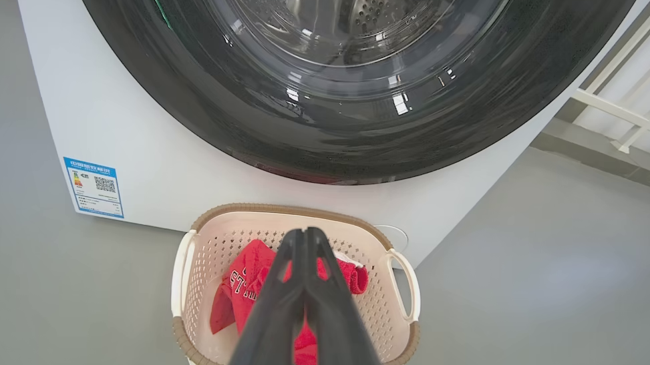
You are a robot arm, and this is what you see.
is the spot at column 566, row 356 more distant from the lens than the spot at column 278, row 149
yes
What's the camera depth reading for the spot at column 512, row 51? Answer in mm.
300
What's the spatial distance between the spot at column 566, row 356 and the spot at column 512, row 51? Answer in mm.
579
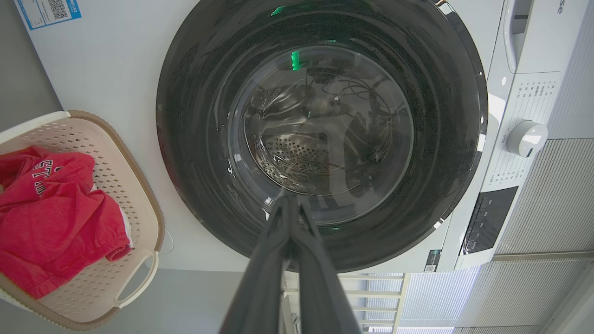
is the spot at column 287, row 140 more distant from the lens than the spot at column 197, row 63
yes
What's the camera depth reading for the spot at column 300, row 126? Answer in mm.
370
What's the spatial distance between the spot at column 197, row 63 and the spot at column 523, row 53? Answer in mm.
406
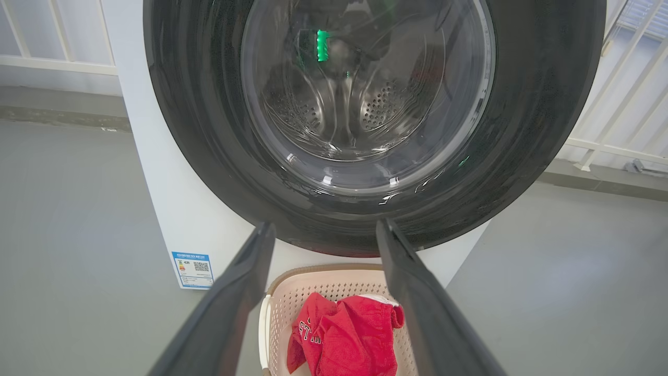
is the spot at column 591, row 126 more distant from the lens than the spot at column 291, row 337
yes
What's the camera depth reading for the spot at column 348, row 362? Answer in mm.
355
What's the spatial distance between the spot at column 103, row 306 and the spot at column 348, row 362? Answer in mm.
477
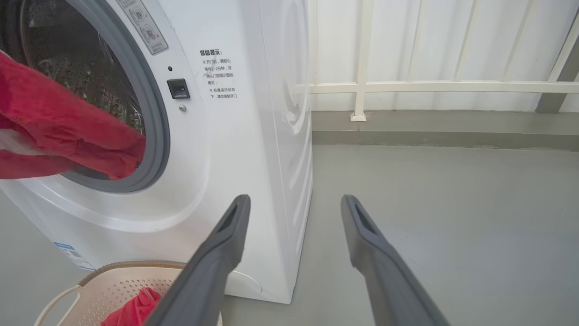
is the spot at column 248, row 70 more distant from the lens than the spot at column 433, row 59
no
What's the camera depth reading for the spot at column 420, row 240? Answer in mm.
562
What's the spatial distance between the spot at column 133, row 220 and the spot at column 43, row 188? Answer in mm.
181
